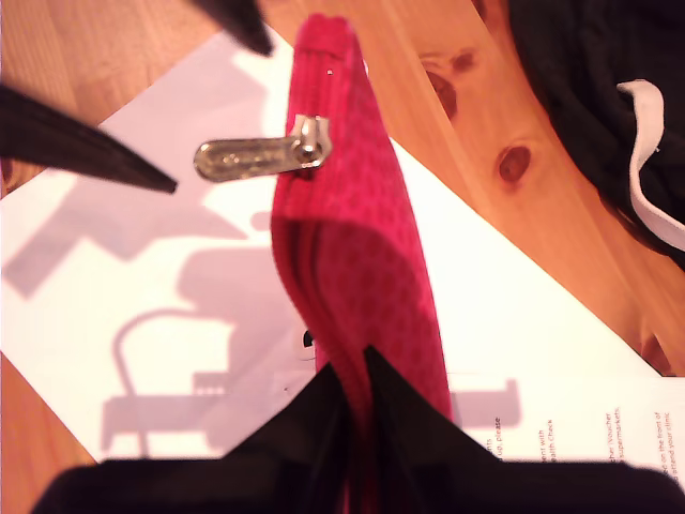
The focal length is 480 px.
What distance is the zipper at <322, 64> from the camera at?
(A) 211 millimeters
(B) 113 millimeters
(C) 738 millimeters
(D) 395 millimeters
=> (B)
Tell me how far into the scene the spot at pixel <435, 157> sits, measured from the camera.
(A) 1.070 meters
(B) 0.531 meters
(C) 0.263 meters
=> (C)
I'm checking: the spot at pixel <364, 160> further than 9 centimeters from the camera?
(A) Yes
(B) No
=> (A)
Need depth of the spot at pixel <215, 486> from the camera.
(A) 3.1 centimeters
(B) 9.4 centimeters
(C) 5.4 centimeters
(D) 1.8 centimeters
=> (C)
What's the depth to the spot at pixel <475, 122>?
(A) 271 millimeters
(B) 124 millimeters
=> (A)
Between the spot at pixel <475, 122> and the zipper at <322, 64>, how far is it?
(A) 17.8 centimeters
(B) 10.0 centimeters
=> (A)
